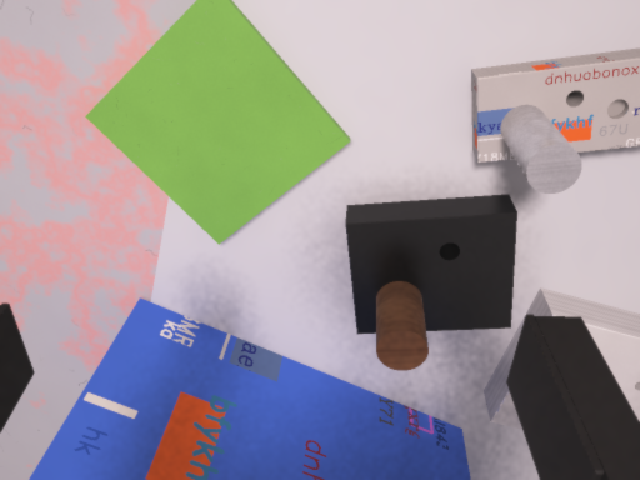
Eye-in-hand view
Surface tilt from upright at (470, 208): 0 deg
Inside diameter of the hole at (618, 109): 0.8cm
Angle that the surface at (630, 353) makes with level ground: 0 deg
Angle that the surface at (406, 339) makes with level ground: 0 deg
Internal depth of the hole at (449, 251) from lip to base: 1.2cm
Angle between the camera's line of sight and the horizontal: 60 deg
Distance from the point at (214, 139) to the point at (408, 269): 10.4cm
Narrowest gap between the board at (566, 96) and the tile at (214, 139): 5.2cm
